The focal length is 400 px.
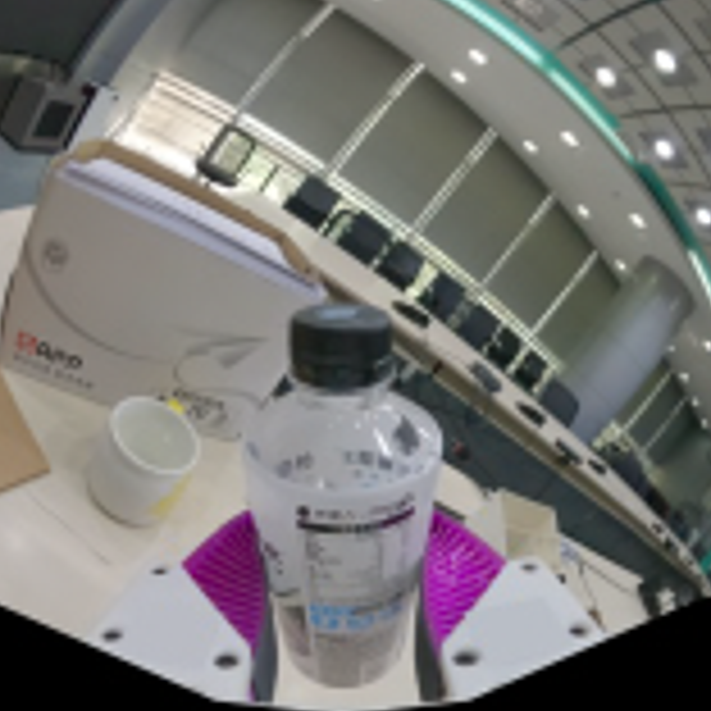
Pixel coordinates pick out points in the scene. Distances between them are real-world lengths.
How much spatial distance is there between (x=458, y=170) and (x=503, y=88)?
5.194 feet

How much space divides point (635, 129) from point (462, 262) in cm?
337.1

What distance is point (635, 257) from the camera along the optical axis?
14.282ft

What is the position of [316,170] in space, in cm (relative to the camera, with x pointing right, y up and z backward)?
(-46.4, 226.1, -450.0)

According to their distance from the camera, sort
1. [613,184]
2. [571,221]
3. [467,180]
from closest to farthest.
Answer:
[613,184]
[467,180]
[571,221]

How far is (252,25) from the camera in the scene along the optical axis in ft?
11.21

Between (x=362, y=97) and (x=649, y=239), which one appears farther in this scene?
(x=362, y=97)

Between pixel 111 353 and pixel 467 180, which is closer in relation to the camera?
pixel 111 353

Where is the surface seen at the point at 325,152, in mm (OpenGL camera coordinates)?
(-348, 2471, -4405)

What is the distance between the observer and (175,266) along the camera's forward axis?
0.31m

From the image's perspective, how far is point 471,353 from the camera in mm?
2444

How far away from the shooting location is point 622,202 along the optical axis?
3425 millimetres

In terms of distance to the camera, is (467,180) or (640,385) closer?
(640,385)

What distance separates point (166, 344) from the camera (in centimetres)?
35.5

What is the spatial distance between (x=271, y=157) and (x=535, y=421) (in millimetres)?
4112

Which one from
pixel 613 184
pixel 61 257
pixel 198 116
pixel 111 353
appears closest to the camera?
pixel 61 257

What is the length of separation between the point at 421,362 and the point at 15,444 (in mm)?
1691

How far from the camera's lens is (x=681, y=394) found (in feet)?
23.05

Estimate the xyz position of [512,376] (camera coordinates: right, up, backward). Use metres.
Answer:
(2.503, -0.326, -5.997)

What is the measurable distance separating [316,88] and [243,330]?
4821 millimetres

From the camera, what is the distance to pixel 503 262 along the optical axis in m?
5.41

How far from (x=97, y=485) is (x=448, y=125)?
5.36 meters

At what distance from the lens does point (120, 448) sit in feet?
0.84
